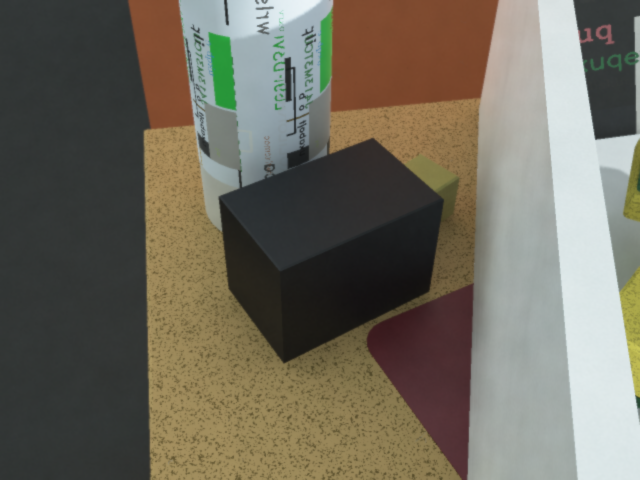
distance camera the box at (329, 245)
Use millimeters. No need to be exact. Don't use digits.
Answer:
Three hundred forty-two millimetres.
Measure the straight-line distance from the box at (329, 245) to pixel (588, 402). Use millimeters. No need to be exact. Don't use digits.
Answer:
One hundred ninety-one millimetres.
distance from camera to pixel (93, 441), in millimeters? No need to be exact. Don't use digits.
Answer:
One thousand sixty-two millimetres.
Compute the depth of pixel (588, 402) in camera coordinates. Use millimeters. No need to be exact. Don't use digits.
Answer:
One hundred sixty millimetres.
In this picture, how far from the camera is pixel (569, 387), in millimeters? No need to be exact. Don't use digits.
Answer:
One hundred sixty-four millimetres.
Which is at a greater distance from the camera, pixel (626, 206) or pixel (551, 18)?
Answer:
Pixel (626, 206).
